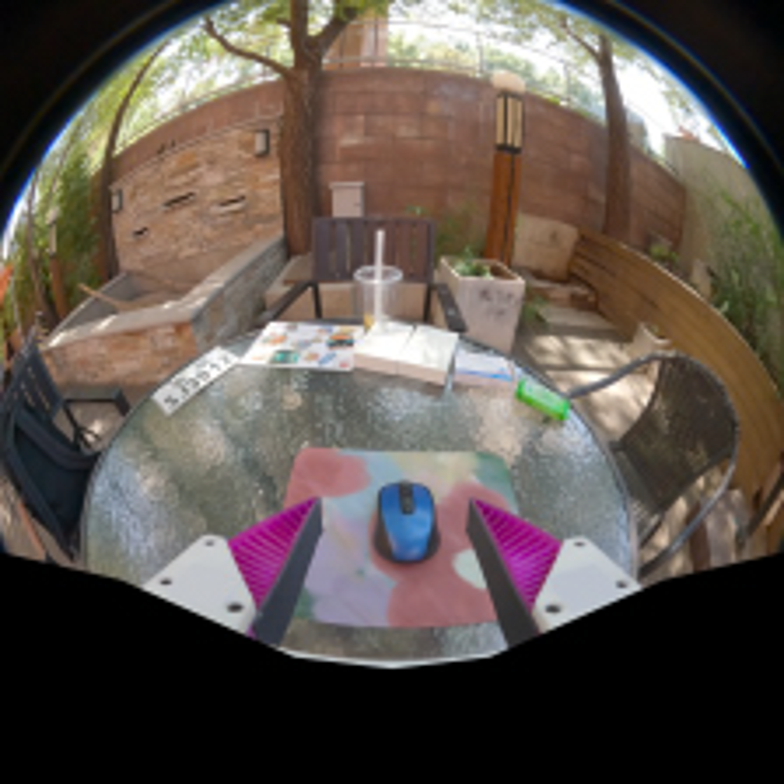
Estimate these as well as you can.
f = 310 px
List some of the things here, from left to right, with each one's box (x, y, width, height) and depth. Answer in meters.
- sticker sheet: [150, 346, 88, 70], 0.496 m
- sticker sheet: [242, 322, 122, 49], 0.542 m
- dark metal chair: [259, 217, 207, 115], 1.086 m
- colorful mouse pad: [284, 448, 234, 178], 0.242 m
- clear plastic cup: [354, 266, 48, 63], 0.534 m
- white book: [354, 322, 59, 52], 0.483 m
- blue computer mouse: [374, 483, 67, 81], 0.256 m
- white book: [399, 326, 59, 59], 0.483 m
- concrete planter: [438, 256, 87, 98], 1.652 m
- white book: [455, 350, 59, 35], 0.474 m

